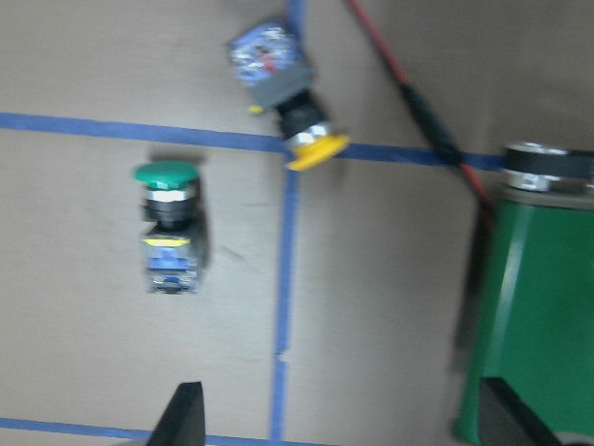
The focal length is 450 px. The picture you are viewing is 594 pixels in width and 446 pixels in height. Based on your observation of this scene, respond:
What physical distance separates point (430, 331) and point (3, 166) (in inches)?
12.21

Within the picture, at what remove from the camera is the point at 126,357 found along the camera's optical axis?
33.5 centimetres

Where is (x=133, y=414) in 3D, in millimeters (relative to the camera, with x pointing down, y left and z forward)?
(150, 128, 351)

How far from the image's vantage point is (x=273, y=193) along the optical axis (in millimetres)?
296

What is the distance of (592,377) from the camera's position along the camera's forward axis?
249 millimetres

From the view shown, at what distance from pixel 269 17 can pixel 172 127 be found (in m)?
0.09

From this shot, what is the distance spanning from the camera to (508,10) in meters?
0.26

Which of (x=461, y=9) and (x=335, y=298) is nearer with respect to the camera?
(x=461, y=9)

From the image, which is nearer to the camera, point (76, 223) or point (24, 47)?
point (24, 47)

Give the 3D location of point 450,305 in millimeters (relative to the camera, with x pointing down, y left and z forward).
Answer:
(59, -108, 315)

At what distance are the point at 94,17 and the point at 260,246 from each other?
6.71 inches

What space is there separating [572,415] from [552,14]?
233 millimetres

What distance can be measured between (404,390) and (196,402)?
243mm

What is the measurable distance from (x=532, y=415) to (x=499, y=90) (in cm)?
21.2

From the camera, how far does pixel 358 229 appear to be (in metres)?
0.30

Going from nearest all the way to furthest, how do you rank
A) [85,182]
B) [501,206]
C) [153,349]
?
[501,206] < [85,182] < [153,349]

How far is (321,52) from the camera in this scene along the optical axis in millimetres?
270

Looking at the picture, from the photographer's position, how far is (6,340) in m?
0.33

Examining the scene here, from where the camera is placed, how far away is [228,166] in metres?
0.29

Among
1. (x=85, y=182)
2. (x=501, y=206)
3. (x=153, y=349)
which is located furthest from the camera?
(x=153, y=349)

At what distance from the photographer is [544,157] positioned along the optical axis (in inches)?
8.39

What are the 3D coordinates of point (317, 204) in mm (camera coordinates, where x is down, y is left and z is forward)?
(-12, -13, 297)

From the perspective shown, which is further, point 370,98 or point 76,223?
point 76,223
